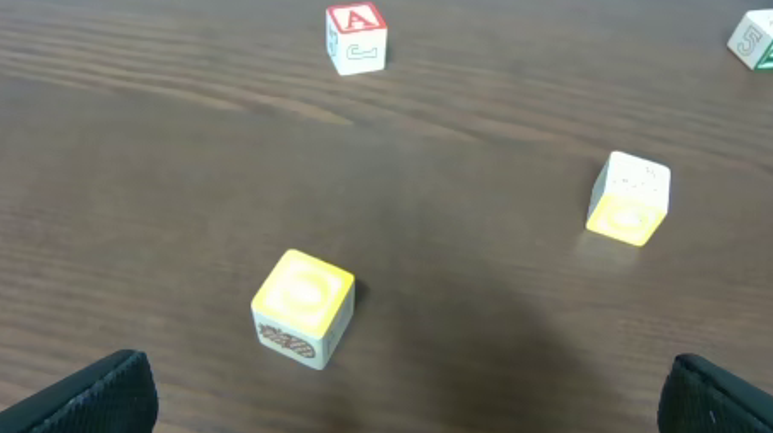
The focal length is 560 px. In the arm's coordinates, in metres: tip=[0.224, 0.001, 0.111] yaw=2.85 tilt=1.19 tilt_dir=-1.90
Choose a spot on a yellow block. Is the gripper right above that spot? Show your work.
Yellow block: pixel (306, 307)
Going straight down, the gripper lands: below the picture
Error right in the picture ~ -0.026 m
Error up in the picture ~ 0.064 m
Picture right, in the arm's axes = (cos(yaw), sin(yaw)) = (cos(2.85), sin(2.85)) = (-0.958, 0.287)
Picture up, in the arm's axes = (-sin(yaw), cos(yaw)) = (-0.287, -0.958)
Move = error right * picture right + error up * picture up = -0.026 * (-0.958, 0.287) + 0.064 * (-0.287, -0.958) = (0.007, -0.069) m
Goal = tip + move = (0.224, 0.001) + (0.007, -0.069) = (0.231, -0.068) m
Distance to move = sqrt(0.007**2 + (-0.069)**2) = 0.069 m
Lined up (within 0.02 m)? 0.069 >= 0.02, so no
